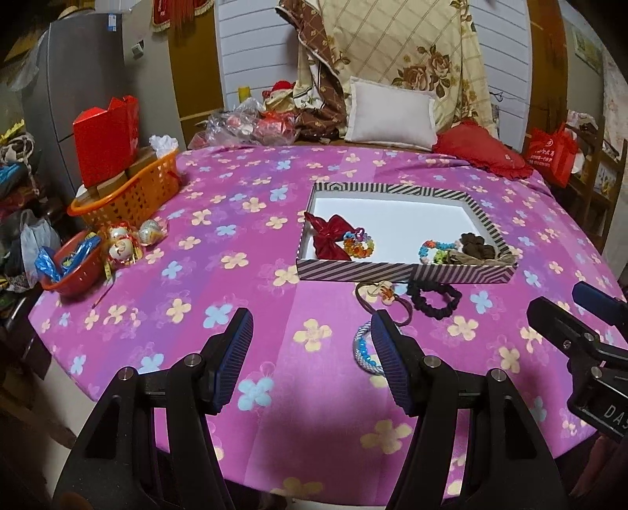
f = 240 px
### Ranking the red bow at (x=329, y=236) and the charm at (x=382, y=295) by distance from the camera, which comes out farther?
red bow

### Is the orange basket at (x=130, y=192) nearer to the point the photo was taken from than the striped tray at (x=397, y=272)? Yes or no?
no

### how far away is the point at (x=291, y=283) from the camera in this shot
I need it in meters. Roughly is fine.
0.32

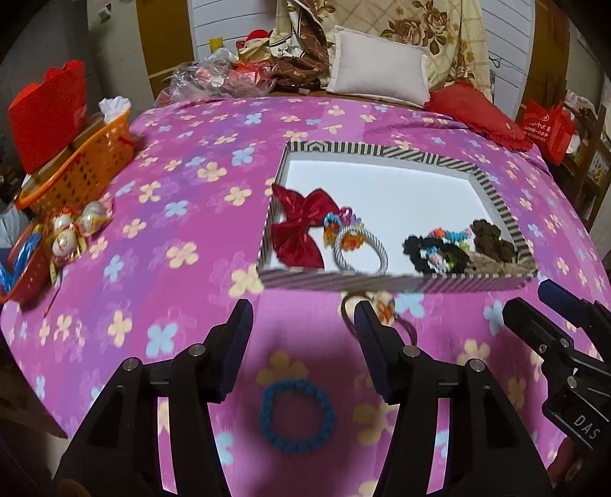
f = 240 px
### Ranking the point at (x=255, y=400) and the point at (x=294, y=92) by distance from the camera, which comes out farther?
point at (x=294, y=92)

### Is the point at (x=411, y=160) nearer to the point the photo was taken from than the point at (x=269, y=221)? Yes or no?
no

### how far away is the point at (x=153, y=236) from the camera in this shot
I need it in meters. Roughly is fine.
0.27

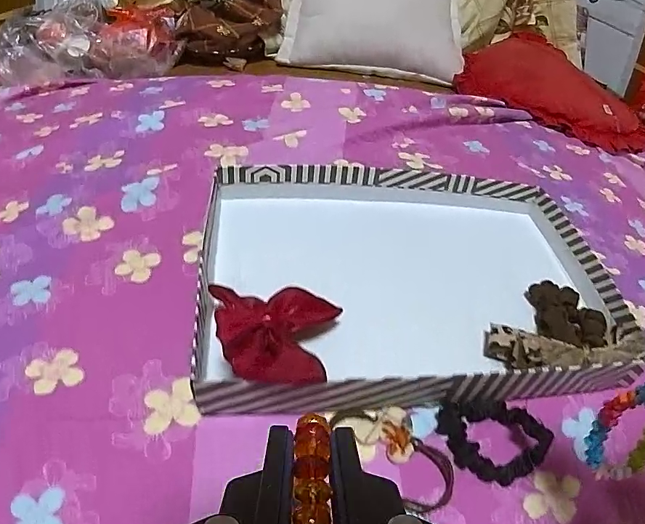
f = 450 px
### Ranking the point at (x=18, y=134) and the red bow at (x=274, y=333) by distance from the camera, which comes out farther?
point at (x=18, y=134)

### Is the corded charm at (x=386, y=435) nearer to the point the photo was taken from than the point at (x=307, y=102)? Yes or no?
yes

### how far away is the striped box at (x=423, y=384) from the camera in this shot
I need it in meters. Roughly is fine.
0.24

